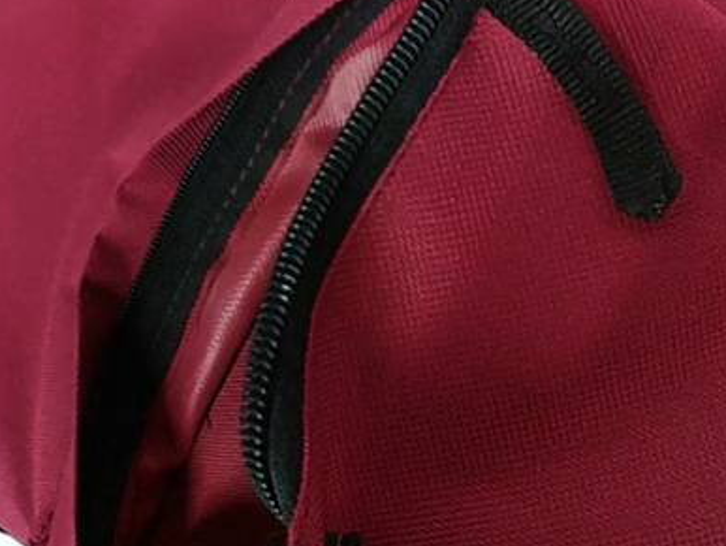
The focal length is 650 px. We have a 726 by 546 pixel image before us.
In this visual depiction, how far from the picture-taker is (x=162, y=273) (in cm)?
13.8

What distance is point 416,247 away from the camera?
0.379 feet

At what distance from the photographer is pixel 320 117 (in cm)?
12.5

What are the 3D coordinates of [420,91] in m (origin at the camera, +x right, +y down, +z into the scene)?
(0.011, -0.034, 0.117)

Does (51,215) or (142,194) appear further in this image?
(51,215)

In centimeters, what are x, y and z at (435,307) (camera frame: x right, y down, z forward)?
(1.3, 0.6, 11.4)

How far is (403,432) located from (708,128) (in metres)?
0.078

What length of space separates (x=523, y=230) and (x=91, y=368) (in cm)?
10.1

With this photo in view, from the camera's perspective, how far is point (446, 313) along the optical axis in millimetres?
113

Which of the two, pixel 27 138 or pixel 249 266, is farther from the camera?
pixel 27 138

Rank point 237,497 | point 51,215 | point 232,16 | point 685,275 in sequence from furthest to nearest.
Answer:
point 51,215
point 232,16
point 237,497
point 685,275

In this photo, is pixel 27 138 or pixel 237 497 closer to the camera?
pixel 237 497

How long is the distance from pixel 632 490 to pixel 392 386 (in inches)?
1.82

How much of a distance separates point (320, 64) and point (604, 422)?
0.285 feet

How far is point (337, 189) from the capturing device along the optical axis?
0.386ft

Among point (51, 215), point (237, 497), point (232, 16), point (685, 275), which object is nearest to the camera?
point (685, 275)

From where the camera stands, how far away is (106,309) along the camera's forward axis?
0.145 m

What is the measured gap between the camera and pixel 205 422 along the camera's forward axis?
134 mm

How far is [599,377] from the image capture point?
106 millimetres

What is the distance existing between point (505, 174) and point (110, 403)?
0.099 metres

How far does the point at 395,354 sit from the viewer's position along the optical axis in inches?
4.51

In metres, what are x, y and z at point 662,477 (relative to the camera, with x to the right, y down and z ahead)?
(0.051, 0.035, 0.100)

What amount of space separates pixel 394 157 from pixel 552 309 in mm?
40
